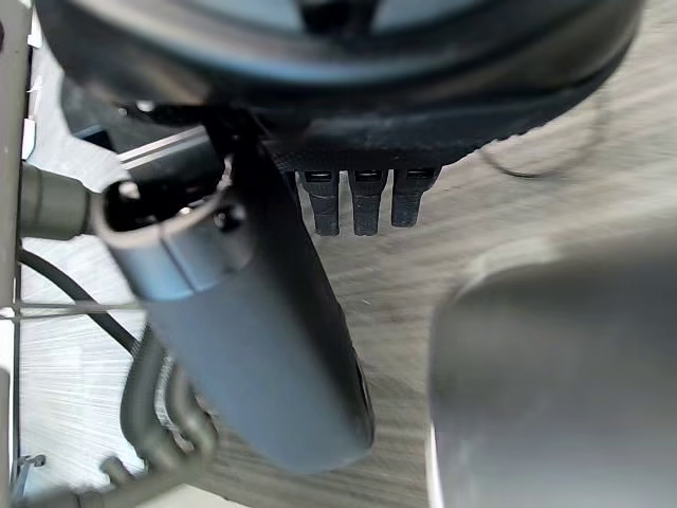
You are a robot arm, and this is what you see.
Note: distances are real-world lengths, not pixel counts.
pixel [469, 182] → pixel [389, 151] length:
596 mm.
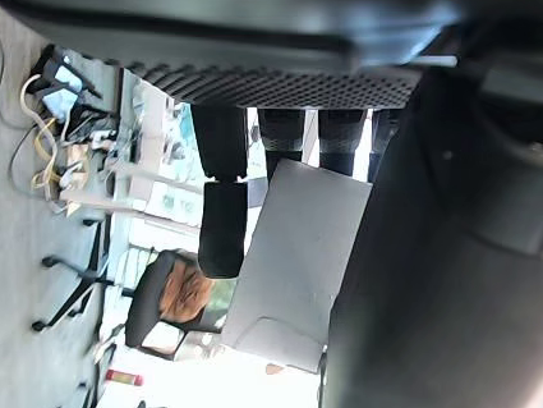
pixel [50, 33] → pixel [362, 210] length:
89 mm.
